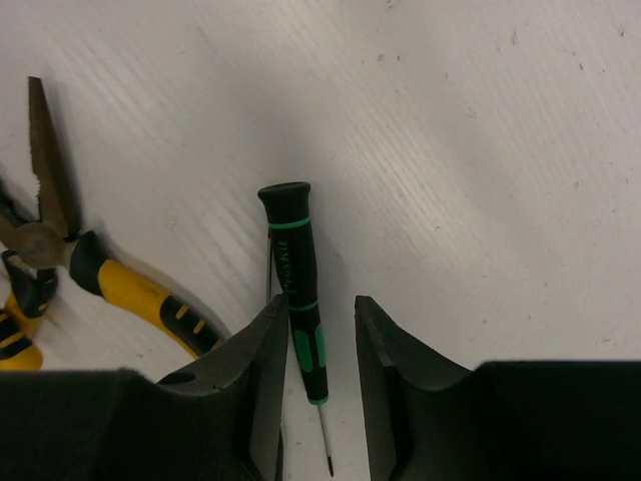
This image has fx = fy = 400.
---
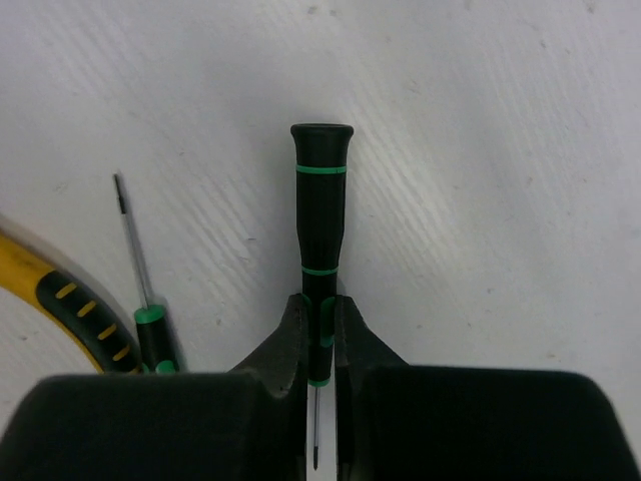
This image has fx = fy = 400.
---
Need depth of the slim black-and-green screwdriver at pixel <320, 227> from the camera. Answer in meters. The camera sees the slim black-and-green screwdriver at pixel <320, 227> at a depth of 0.121 m.
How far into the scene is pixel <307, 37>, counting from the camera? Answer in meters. Pixel <307, 37> is at a depth of 0.123 m.
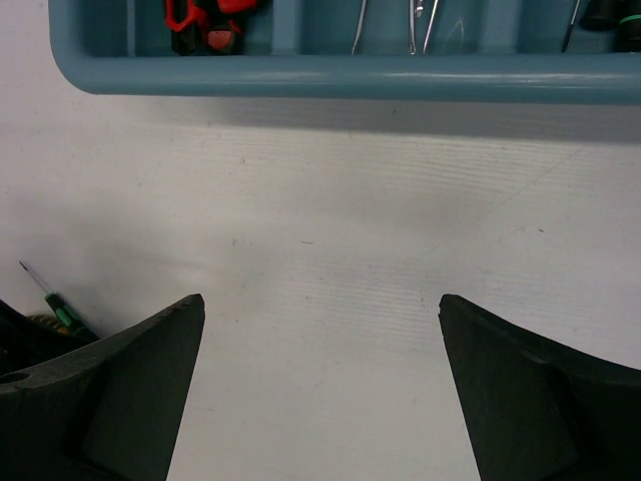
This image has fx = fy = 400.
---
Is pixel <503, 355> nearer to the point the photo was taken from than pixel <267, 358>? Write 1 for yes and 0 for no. 1
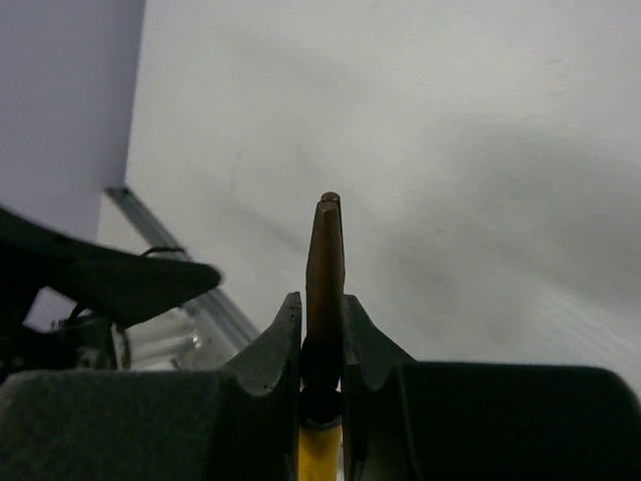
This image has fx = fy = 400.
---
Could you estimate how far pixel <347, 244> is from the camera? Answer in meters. Seen from the camera, pixel <347, 244> lies at a depth of 0.301 m.
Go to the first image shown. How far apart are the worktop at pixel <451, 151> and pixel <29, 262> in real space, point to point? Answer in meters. The Euclidean distance from the worktop at pixel <451, 151> to pixel <29, 262> measures 0.166 m.
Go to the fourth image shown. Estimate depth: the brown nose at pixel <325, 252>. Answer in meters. The brown nose at pixel <325, 252> is at a depth of 0.110 m.
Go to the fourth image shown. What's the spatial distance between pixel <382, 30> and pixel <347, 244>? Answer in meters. A straight line from pixel <382, 30> to pixel <347, 244> would be 0.150 m long.
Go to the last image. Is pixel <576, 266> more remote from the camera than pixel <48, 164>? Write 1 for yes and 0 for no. 0
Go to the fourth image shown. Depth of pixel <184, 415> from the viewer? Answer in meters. The camera is separated from pixel <184, 415> by 0.032 m.
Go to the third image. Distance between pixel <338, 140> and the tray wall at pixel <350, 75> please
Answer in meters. A straight line from pixel <338, 140> to the tray wall at pixel <350, 75> would be 0.097 m long.
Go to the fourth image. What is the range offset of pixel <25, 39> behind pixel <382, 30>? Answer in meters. How much farther pixel <25, 39> is than pixel <382, 30> from the camera: 0.215 m.
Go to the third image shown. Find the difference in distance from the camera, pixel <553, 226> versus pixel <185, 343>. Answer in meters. From the viewpoint, pixel <553, 226> is farther than pixel <185, 343> by approximately 0.123 m.
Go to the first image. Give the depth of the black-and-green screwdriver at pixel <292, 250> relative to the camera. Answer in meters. The estimated depth of the black-and-green screwdriver at pixel <292, 250> from the camera is 0.146 m.
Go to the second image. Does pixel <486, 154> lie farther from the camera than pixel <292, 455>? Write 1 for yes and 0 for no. 1
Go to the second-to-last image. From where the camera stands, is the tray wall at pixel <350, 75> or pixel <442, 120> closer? Checking the tray wall at pixel <350, 75> against pixel <442, 120>, the one with less depth is the tray wall at pixel <350, 75>.
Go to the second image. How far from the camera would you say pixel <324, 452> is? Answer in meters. Relative to the camera, pixel <324, 452> sits at a depth of 0.173 m.
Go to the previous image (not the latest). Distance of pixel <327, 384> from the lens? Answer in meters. Seen from the camera, pixel <327, 384> lies at a depth of 0.315 m.
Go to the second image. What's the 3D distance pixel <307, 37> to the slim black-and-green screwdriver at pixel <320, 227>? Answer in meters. Measured in 3D, the distance from pixel <307, 37> to the slim black-and-green screwdriver at pixel <320, 227> is 0.060 m.
